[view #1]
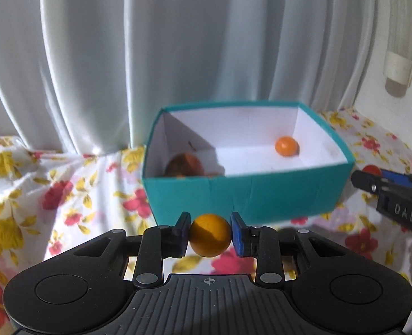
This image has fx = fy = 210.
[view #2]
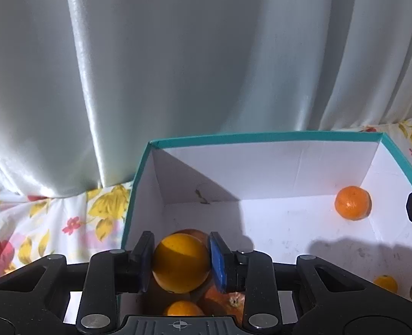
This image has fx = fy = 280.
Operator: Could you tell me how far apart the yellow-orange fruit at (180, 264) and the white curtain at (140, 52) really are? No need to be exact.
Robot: 0.23 m.
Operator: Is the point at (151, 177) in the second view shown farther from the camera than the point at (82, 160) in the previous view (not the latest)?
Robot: No.
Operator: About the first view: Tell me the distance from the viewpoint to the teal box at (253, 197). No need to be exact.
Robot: 0.26 m.
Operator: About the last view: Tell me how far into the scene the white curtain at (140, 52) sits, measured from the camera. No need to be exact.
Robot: 0.28 m.
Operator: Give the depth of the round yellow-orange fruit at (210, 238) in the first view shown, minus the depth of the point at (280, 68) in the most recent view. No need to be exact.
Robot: -0.23 m.
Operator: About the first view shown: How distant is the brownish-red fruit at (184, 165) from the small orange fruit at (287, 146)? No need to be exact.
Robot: 0.22 m.
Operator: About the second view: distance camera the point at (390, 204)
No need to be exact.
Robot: 0.29 m.
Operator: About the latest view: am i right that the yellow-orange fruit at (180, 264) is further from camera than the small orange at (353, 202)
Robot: No.
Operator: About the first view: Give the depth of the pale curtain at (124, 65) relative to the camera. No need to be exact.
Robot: 0.35 m.
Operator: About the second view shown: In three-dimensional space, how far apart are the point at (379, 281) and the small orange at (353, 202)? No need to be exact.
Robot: 0.11 m.
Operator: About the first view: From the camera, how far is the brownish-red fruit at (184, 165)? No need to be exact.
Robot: 0.34 m.
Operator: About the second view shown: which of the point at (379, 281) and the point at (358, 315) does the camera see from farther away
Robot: The point at (379, 281).
